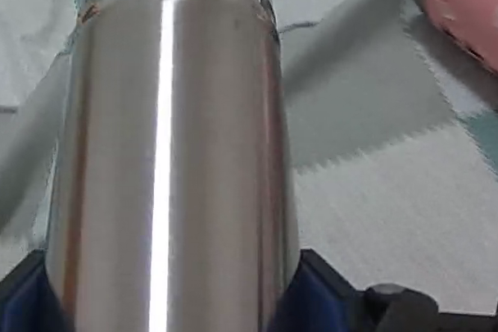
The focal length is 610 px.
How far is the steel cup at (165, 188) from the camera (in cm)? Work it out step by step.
Real span ≈ 5.4 cm
Edge pixels: (53, 182), (293, 195)
Span in pixels = √((293 − 53)² + (195 − 182)²) = 240 px
Distance from the camera = focal length × real span / span in pixels = 610 × 5.4 / 240 = 13.7 cm
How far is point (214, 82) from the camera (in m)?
0.139
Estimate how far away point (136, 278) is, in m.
0.115
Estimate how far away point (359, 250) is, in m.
0.223
